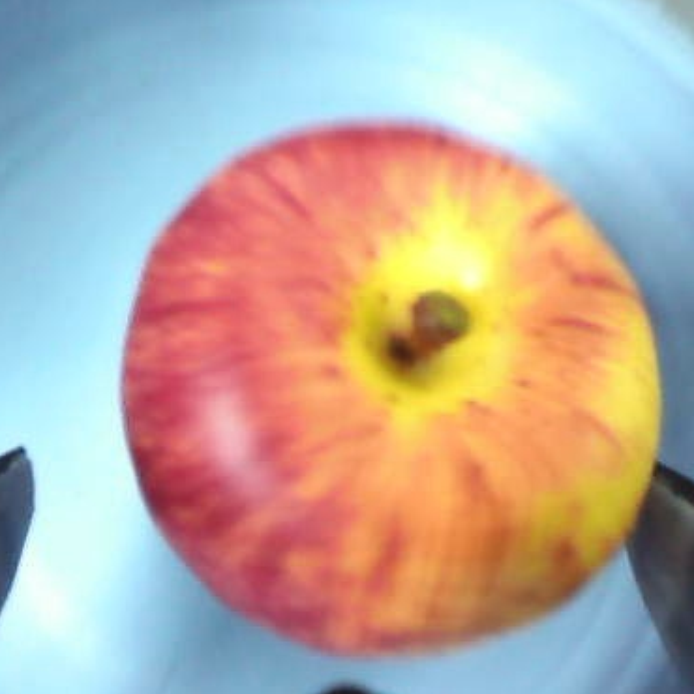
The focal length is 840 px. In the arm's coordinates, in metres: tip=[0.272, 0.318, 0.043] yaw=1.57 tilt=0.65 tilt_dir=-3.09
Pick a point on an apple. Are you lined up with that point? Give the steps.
Apple: pixel (377, 389)
Spot straight below the gripper: (335, 472)
Offset right in the picture ≈ 0.006 m
Offset up in the picture ≈ 0.006 m
Picture right, in the arm's axes = (cos(yaw), sin(yaw)) = (cos(1.57), sin(1.57)) = (0.001, 1.000)
Picture up, in the arm's axes = (-sin(yaw), cos(yaw)) = (-1.000, 0.001)
Move = offset right × picture right + offset up × picture up = 0.006 × (0.001, 1.000) + 0.006 × (-1.000, 0.001) = (-0.006, 0.006) m
New position = tip + move = (0.272, 0.318) + (-0.006, 0.006) = (0.266, 0.324) m
Length of the move = √((-0.006)² + 0.006²) = 0.008 m
Lined up (within 0.02 m)? 0.008 < 0.02, so yes
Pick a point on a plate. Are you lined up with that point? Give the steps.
Plate: pixel (2, 143)
Spot straight below the gripper: (335, 472)
Offset right in the picture ≈ -0.072 m
Offset up in the picture ≈ 0.072 m
Picture right, in the arm's axes = (cos(yaw), sin(yaw)) = (cos(1.57), sin(1.57)) = (0.001, 1.000)
Picture up, in the arm's axes = (-sin(yaw), cos(yaw)) = (-1.000, 0.001)
Move = offset right × picture right + offset up × picture up = -0.072 × (0.001, 1.000) + 0.072 × (-1.000, 0.001) = (-0.072, -0.072) m
New position = tip + move = (0.272, 0.318) + (-0.072, -0.072) = (0.200, 0.246) m
Length of the move = √((-0.072)² + (-0.072)²) = 0.102 m
Lined up (within 0.02 m)? 0.102 ≥ 0.02, so no
